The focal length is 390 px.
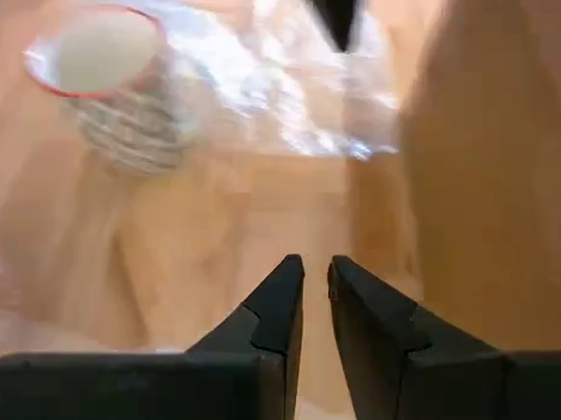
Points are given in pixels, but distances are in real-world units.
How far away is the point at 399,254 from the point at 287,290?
0.217m

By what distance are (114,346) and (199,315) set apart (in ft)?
0.192

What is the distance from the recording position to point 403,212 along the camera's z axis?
11.60 inches

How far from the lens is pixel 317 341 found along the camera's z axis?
25.7 cm

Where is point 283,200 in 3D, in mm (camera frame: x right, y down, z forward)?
(2, -7, 302)

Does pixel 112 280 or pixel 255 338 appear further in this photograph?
pixel 112 280

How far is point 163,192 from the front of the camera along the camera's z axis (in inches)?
12.07

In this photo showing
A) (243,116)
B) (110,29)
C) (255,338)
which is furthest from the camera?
(243,116)

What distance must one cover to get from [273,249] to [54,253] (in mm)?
161

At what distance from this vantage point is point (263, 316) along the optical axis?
7.0 centimetres

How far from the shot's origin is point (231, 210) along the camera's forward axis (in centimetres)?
29.9

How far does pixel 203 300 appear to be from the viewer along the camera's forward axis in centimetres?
27.1

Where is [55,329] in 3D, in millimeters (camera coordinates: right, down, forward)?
(-152, 81, 265)

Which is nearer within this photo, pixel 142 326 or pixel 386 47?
pixel 142 326

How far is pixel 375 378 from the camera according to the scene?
0.229 feet

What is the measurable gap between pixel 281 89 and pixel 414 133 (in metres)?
0.124

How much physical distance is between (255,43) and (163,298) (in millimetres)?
249

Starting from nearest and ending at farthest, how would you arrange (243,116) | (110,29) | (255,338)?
(255,338) < (110,29) < (243,116)

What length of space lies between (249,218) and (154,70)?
0.122m

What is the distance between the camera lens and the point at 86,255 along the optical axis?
0.938ft

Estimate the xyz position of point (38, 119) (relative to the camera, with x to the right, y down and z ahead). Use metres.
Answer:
(-0.208, -0.078, 0.338)

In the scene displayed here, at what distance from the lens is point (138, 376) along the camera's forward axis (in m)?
0.035
